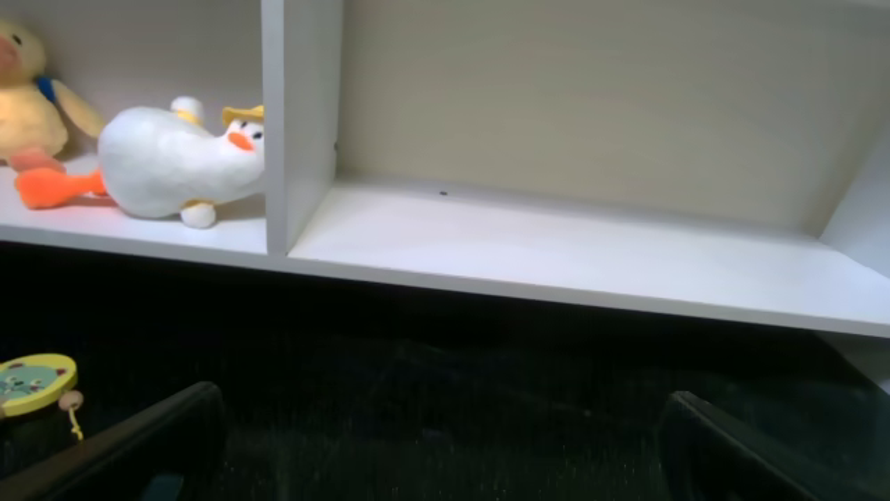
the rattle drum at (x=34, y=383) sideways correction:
Left 10 in
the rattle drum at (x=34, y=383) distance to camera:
11 in
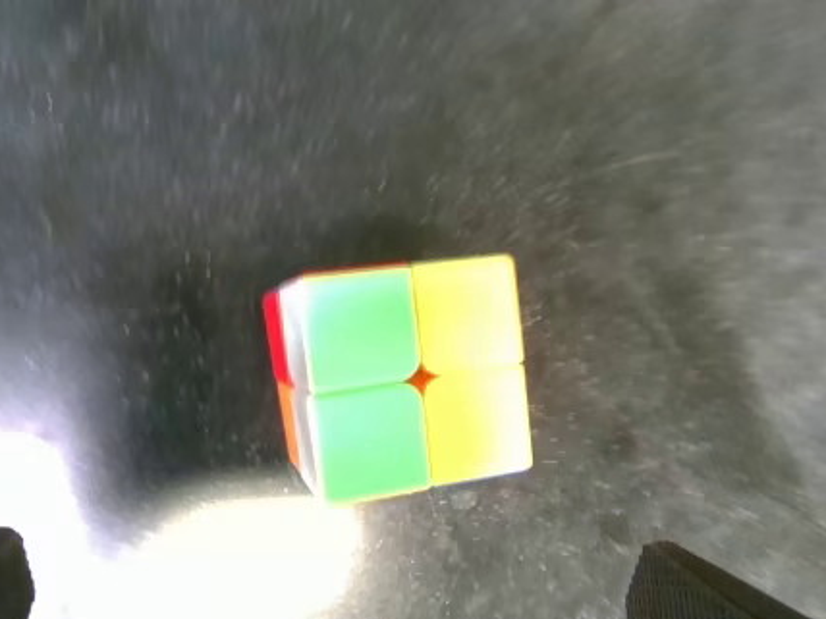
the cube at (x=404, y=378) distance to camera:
6 in
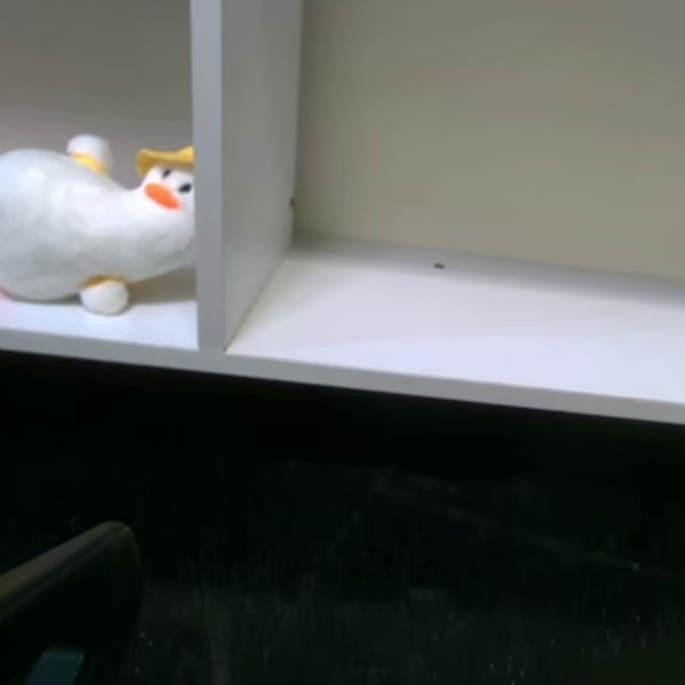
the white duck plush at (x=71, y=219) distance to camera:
12 in
